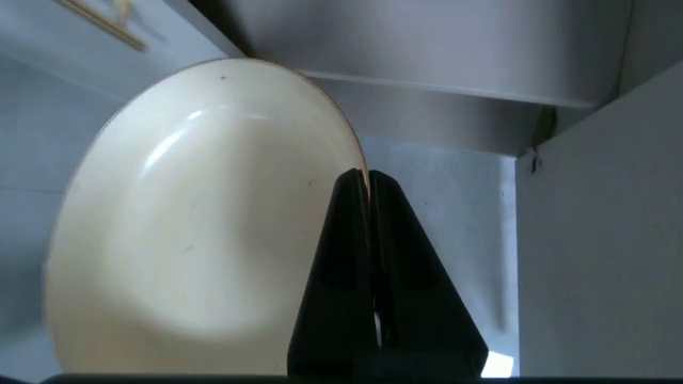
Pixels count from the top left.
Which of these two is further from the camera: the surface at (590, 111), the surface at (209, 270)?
surface at (590, 111)
